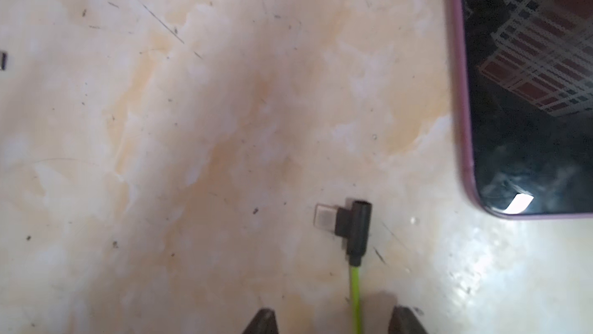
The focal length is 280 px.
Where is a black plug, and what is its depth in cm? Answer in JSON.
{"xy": [345, 222], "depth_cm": 10.1}
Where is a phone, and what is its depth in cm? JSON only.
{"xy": [586, 52], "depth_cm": 8.9}
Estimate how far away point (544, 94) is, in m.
0.090
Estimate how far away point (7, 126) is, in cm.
13.3
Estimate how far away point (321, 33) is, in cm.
10.9
